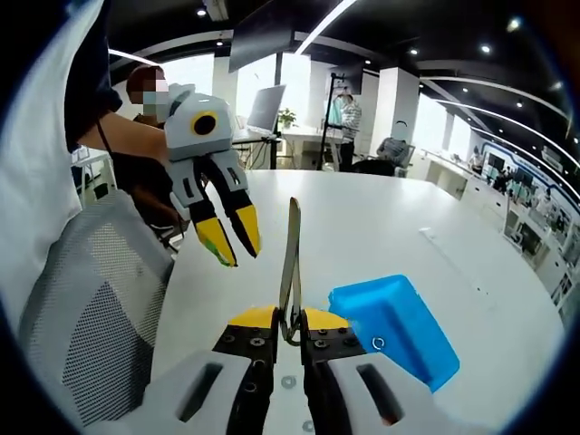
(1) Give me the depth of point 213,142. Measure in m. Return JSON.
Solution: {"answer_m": 0.182}
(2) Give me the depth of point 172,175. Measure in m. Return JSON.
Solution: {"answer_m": 0.165}
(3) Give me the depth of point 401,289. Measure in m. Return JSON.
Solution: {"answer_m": 0.228}
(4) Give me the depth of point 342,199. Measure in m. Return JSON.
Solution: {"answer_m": 0.550}
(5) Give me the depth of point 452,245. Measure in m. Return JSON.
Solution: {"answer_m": 0.388}
